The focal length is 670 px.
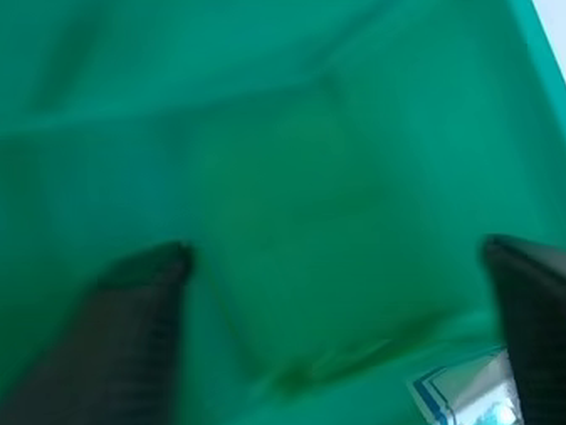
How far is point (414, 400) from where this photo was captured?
0.500 ft

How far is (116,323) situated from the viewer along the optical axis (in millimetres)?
73

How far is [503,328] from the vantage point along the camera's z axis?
0.096m

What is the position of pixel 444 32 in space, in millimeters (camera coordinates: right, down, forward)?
(48, -53, 194)

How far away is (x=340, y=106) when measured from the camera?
225mm

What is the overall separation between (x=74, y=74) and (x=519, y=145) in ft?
0.400

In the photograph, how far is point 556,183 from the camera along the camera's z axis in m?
0.183

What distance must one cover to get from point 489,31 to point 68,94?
115mm

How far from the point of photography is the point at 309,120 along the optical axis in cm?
21.8

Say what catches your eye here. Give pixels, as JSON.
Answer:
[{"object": "blurred green block", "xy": [289, 220]}]

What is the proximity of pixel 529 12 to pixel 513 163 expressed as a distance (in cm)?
4.3

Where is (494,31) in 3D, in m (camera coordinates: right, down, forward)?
(0.060, -0.051, 0.184)

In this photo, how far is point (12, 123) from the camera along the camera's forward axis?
0.154 meters

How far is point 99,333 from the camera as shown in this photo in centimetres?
7.2
